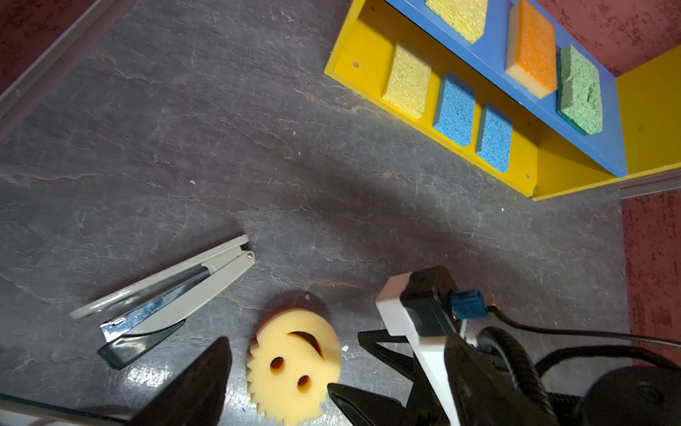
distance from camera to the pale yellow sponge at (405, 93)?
0.400 m
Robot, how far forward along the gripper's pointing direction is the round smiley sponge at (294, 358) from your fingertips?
0.096 m
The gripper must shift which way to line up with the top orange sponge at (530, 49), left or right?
right
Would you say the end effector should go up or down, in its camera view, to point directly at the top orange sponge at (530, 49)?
up
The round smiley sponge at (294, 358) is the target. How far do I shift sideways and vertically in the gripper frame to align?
left: 0.046 m, down: 0.153 m
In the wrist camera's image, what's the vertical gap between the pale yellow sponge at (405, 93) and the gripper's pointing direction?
up: 0.071 m
